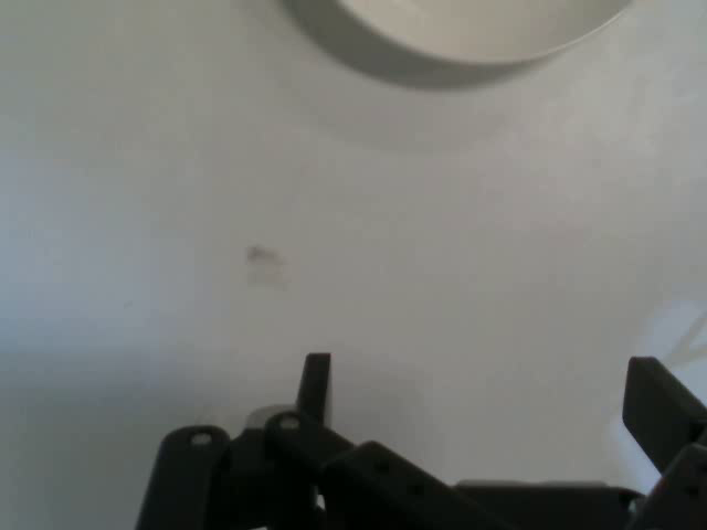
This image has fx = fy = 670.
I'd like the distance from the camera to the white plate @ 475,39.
roughly 29.6 cm

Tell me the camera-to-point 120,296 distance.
roughly 30.6 cm

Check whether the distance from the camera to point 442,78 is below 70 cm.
yep

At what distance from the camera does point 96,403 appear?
roughly 30.9 cm

